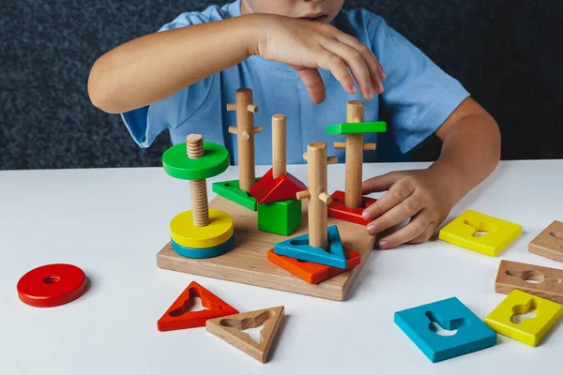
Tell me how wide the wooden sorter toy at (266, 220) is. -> Approximately 19.2 cm.
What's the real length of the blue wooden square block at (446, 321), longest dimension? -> Approximately 7.8 cm.
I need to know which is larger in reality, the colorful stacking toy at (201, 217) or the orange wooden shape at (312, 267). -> The colorful stacking toy.
